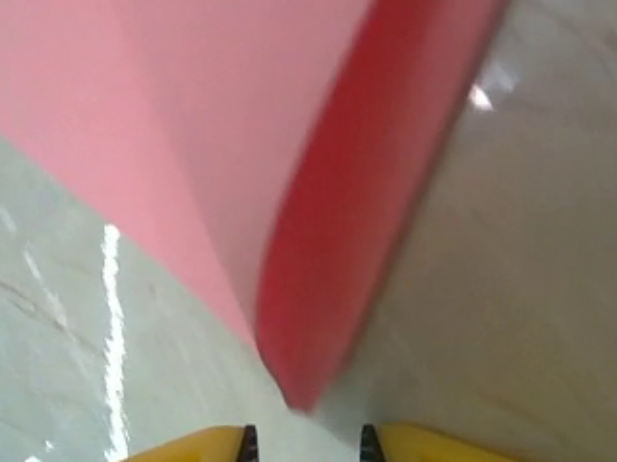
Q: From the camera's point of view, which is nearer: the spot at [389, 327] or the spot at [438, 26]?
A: The spot at [438, 26]
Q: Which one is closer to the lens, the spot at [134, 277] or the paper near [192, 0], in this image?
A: The paper near [192, 0]
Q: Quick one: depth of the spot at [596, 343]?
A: Roughly 71 mm
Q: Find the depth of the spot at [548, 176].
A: Roughly 66 mm
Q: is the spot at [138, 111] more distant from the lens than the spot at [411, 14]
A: Yes
